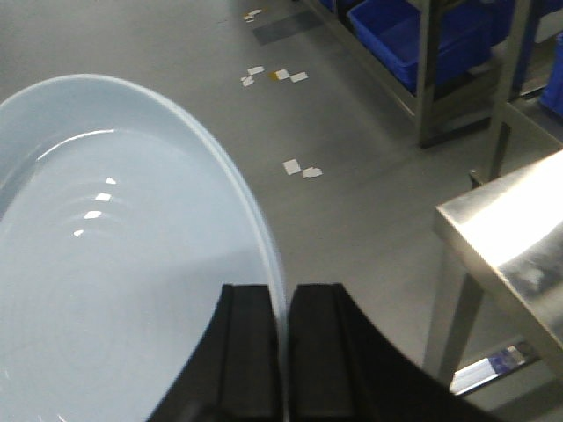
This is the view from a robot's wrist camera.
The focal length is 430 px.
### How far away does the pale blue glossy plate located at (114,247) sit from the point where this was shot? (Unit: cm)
16.5 cm

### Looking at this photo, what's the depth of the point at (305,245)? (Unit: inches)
54.9 in

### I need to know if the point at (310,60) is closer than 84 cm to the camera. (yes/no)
no

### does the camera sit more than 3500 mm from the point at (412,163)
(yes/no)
no

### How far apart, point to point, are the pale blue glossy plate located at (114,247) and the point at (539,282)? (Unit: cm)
35.4 cm

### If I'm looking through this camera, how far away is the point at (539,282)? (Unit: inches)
14.7 in

